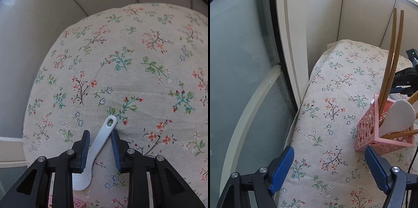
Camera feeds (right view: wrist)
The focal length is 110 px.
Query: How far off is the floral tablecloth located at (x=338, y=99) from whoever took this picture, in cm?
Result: 27.1 centimeters
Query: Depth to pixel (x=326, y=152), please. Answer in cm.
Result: 20.4 centimeters
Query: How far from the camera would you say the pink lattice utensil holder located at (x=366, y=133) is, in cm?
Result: 16.3 centimeters
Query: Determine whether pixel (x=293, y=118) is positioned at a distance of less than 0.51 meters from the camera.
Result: yes
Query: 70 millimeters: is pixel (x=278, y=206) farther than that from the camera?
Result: yes
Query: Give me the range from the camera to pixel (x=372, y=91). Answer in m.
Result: 0.291 meters
